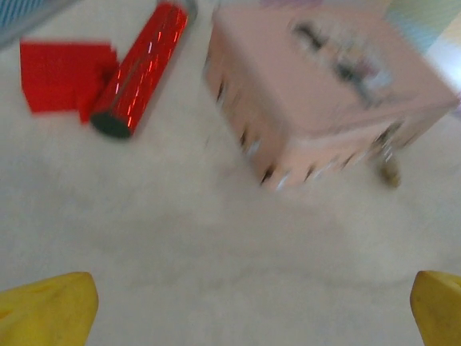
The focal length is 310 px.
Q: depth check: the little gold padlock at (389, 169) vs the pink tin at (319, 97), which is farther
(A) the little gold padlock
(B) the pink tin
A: A
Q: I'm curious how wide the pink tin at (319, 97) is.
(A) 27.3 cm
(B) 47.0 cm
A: A
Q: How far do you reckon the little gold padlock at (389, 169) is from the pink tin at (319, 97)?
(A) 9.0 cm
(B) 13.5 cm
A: B
